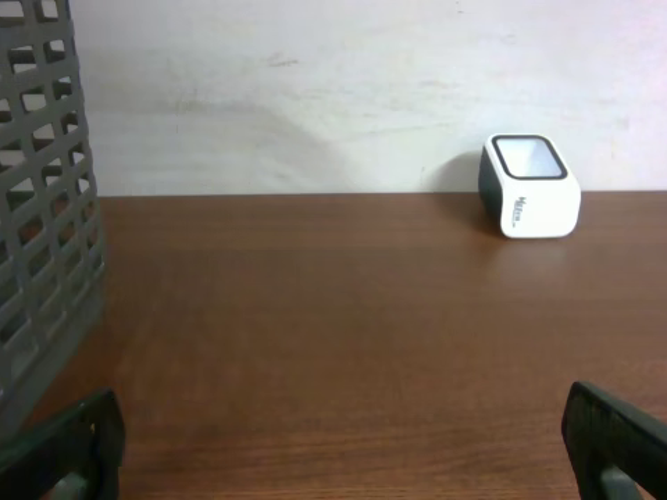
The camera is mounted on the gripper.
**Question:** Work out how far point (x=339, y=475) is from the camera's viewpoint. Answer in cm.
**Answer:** 27.0 cm.

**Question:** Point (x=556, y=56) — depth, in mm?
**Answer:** 552 mm.

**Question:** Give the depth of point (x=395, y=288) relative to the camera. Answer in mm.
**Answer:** 435 mm.

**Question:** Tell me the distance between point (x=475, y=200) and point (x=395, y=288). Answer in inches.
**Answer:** 9.7 in.

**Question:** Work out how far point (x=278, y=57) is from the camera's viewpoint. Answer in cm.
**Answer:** 54.9 cm.

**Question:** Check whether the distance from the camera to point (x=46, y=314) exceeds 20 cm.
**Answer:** Yes.

